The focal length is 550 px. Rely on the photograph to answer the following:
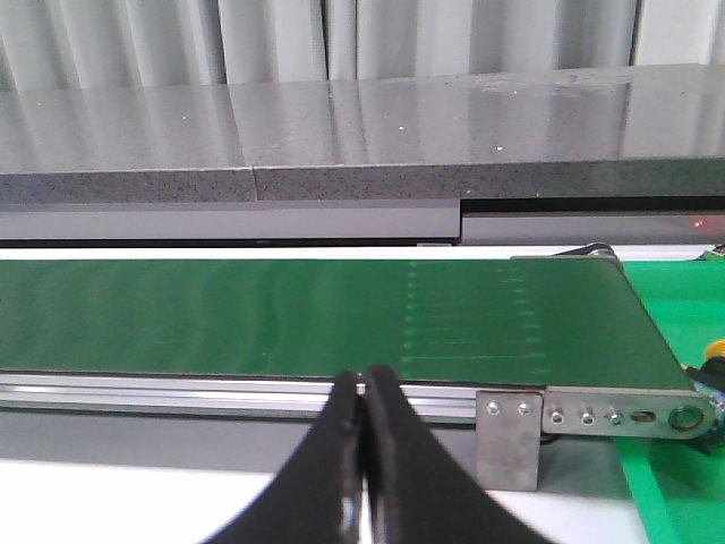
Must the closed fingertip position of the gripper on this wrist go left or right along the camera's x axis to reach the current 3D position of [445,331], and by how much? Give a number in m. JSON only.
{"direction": "right", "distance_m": 0.049}

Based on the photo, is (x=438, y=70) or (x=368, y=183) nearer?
(x=368, y=183)

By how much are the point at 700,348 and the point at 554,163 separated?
22.2 cm

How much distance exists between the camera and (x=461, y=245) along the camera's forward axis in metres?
0.637

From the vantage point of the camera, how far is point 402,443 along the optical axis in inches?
3.28

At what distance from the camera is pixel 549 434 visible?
30.3 centimetres

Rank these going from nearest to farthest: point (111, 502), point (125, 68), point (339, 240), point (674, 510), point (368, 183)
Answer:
point (674, 510)
point (111, 502)
point (368, 183)
point (339, 240)
point (125, 68)

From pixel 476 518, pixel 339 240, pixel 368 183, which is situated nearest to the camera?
pixel 476 518

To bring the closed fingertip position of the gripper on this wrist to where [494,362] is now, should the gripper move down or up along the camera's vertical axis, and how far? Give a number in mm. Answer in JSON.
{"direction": "down", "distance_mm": 26}

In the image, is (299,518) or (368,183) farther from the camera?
(368,183)

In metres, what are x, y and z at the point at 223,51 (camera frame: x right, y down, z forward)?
(-0.314, -0.458, 1.224)

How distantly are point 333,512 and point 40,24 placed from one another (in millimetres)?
1508

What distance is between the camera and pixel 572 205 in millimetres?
600

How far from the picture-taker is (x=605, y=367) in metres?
0.302

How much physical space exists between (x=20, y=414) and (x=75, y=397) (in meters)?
0.108

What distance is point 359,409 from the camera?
3.73 inches

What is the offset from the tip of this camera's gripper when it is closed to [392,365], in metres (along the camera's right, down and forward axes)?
(0.014, 0.029, 0.203)

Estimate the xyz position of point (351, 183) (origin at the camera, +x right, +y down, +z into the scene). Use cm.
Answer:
(-1.6, -8.4, 60.3)

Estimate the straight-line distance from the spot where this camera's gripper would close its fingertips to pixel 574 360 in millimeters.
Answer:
225

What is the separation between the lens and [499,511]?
6.7cm

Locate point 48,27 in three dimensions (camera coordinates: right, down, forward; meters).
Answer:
(-0.722, -0.527, 1.267)

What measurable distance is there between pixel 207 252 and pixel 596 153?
44.4 centimetres

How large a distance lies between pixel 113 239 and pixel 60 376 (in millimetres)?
389

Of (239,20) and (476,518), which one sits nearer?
(476,518)

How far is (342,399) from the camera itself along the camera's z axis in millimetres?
98

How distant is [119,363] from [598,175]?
0.467 metres

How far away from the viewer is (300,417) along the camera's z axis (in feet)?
1.188
